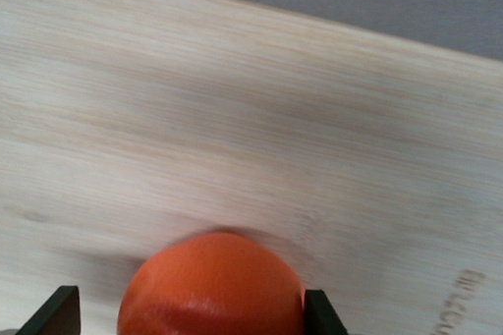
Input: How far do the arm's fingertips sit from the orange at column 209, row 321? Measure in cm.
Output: 3.9 centimetres away.
